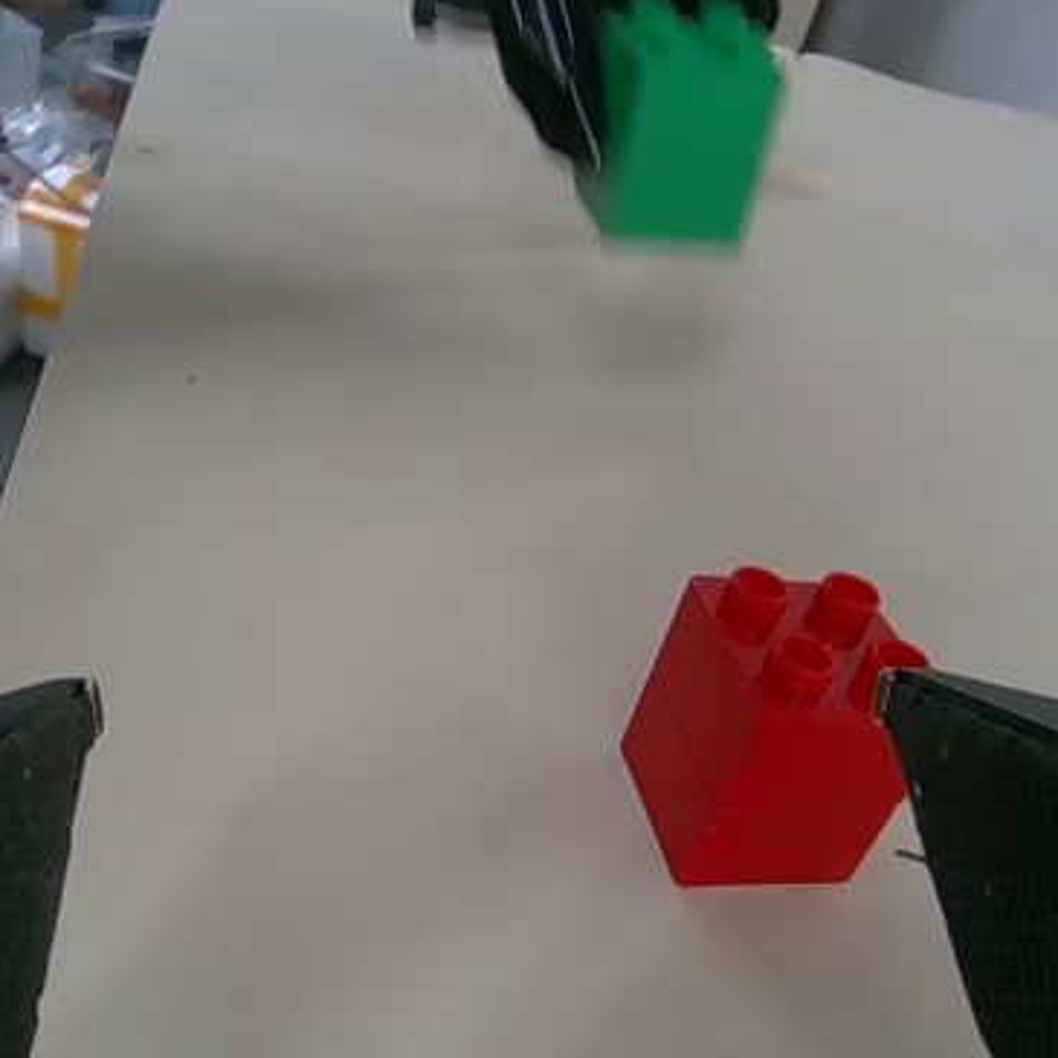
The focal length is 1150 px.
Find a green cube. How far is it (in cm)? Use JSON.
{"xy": [697, 82], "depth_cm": 23.2}
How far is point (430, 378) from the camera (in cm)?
28.9
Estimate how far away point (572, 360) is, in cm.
31.3
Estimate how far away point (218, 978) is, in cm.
14.6
